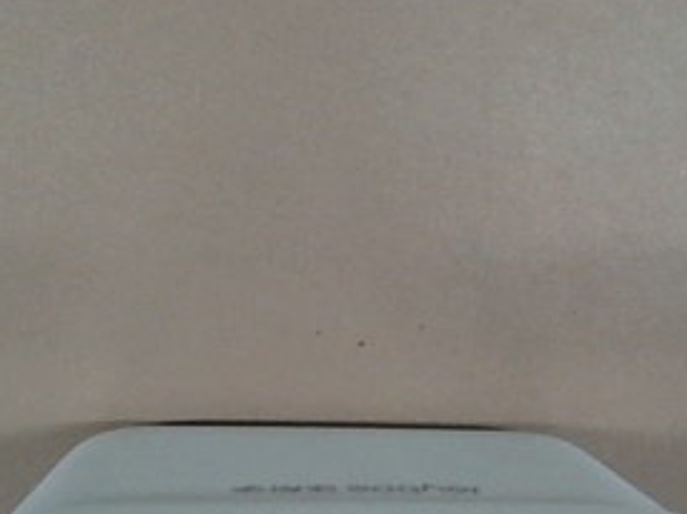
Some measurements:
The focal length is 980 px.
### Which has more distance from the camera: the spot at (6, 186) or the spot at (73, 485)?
The spot at (6, 186) is further.

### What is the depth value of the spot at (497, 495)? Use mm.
Maybe 191 millimetres.

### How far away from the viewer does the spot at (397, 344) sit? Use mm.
261 millimetres from the camera.

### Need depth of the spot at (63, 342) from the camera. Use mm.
Depth: 254 millimetres.

